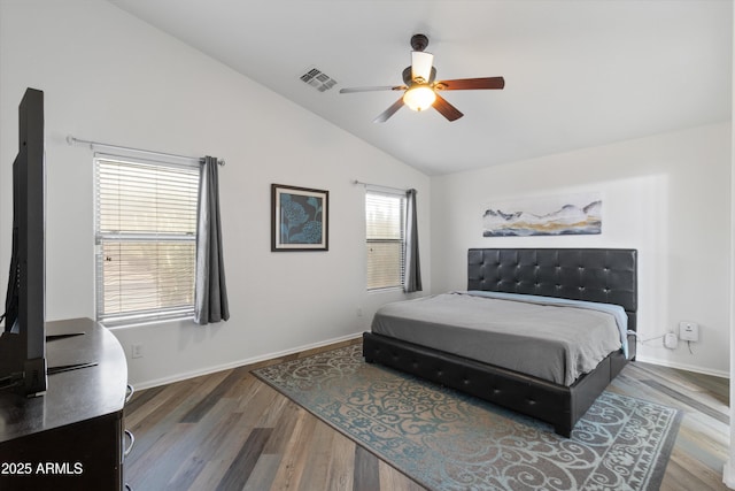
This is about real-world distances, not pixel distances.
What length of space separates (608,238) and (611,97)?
160 cm

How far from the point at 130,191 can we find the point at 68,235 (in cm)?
58

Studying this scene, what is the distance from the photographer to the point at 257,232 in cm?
375

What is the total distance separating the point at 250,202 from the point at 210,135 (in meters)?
0.77

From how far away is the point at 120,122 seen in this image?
9.64 feet

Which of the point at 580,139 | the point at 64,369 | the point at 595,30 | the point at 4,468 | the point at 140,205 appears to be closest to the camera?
the point at 4,468

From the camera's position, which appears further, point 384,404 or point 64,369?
point 384,404

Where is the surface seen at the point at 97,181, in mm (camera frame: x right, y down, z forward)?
(-2298, -546, 2877)

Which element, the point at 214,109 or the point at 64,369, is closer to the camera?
the point at 64,369

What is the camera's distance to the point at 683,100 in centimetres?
298

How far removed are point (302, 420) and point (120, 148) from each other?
8.96ft

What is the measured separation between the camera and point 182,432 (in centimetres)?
234

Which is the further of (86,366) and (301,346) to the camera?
(301,346)

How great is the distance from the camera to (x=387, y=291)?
5.08 metres

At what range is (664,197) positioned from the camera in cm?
349

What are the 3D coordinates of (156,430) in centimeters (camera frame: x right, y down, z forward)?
(-147, 129, 236)

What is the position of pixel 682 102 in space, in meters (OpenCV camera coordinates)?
(2.80, -1.27, 3.01)

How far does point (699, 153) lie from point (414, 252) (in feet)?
10.9

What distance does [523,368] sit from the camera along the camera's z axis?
2.45 meters

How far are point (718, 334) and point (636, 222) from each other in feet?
4.10

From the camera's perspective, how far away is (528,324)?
274cm

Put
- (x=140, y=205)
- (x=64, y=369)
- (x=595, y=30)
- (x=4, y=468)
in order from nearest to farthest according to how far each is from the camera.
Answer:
(x=4, y=468), (x=64, y=369), (x=595, y=30), (x=140, y=205)

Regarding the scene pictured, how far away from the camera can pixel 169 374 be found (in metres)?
3.17
